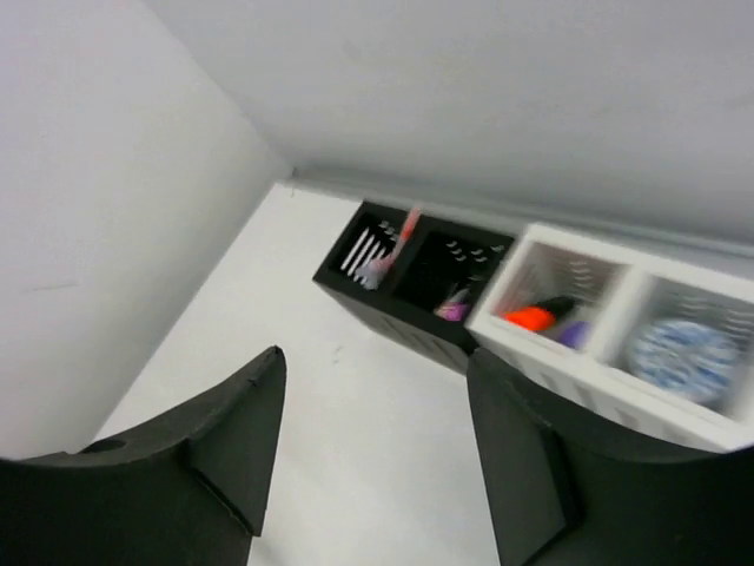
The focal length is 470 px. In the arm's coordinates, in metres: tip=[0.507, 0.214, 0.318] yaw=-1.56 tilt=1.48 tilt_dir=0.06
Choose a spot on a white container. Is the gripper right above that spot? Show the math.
White container: pixel (613, 341)
Where the gripper would land: (562, 511)
Error right in the image ≈ 0.075 m
Error up in the image ≈ 0.081 m
Image right, in the arm's axes = (cos(yaw), sin(yaw)) = (cos(-1.56), sin(-1.56)) = (0.011, -1.000)
Image up, in the arm's axes = (-sin(yaw), cos(yaw)) = (1.000, 0.011)
Move = error right * image right + error up * image up = 0.075 * (0.011, -1.000) + 0.081 * (1.000, 0.011) = (0.082, -0.074) m
Goal = tip + move = (0.507, 0.214) + (0.082, -0.074) = (0.589, 0.140) m
Length of the move = sqrt(0.082^2 + (-0.074)^2) = 0.110 m
Lined up (within 0.02 m)? 0.110 >= 0.02, so no
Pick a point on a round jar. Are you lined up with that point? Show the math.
Round jar: pixel (685, 355)
Where the gripper would land: (562, 511)
Error right in the image ≈ 0.117 m
Error up in the image ≈ 0.074 m
Image right, in the arm's axes = (cos(yaw), sin(yaw)) = (cos(-1.56), sin(-1.56)) = (0.011, -1.000)
Image up, in the arm's axes = (-sin(yaw), cos(yaw)) = (1.000, 0.011)
Move = error right * image right + error up * image up = 0.117 * (0.011, -1.000) + 0.074 * (1.000, 0.011) = (0.075, -0.116) m
Goal = tip + move = (0.507, 0.214) + (0.075, -0.116) = (0.582, 0.098) m
Length of the move = sqrt(0.075^2 + (-0.116)^2) = 0.138 m
Lined up (within 0.02 m)? 0.138 >= 0.02, so no
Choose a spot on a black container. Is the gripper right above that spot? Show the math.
Black container: pixel (411, 283)
Where the gripper would land: (562, 511)
Error right in the image ≈ -0.076 m
Error up in the image ≈ 0.188 m
Image right, in the arm's axes = (cos(yaw), sin(yaw)) = (cos(-1.56), sin(-1.56)) = (0.011, -1.000)
Image up, in the arm's axes = (-sin(yaw), cos(yaw)) = (1.000, 0.011)
Move = error right * image right + error up * image up = -0.076 * (0.011, -1.000) + 0.188 * (1.000, 0.011) = (0.187, 0.078) m
Goal = tip + move = (0.507, 0.214) + (0.187, 0.078) = (0.694, 0.292) m
Length of the move = sqrt(0.187^2 + 0.078^2) = 0.203 m
Lined up (within 0.02 m)? 0.203 >= 0.02, so no
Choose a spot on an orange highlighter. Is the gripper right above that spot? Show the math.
Orange highlighter: pixel (535, 314)
Where the gripper would land: (562, 511)
Error right in the image ≈ 0.026 m (measured parallel to the ground, though from here the point appears left of the landing spot)
Error up in the image ≈ 0.129 m
Image right, in the arm's axes = (cos(yaw), sin(yaw)) = (cos(-1.56), sin(-1.56)) = (0.011, -1.000)
Image up, in the arm's axes = (-sin(yaw), cos(yaw)) = (1.000, 0.011)
Move = error right * image right + error up * image up = 0.026 * (0.011, -1.000) + 0.129 * (1.000, 0.011) = (0.129, -0.025) m
Goal = tip + move = (0.507, 0.214) + (0.129, -0.025) = (0.636, 0.189) m
Length of the move = sqrt(0.129^2 + (-0.025)^2) = 0.131 m
Lined up (within 0.02 m)? 0.131 >= 0.02, so no
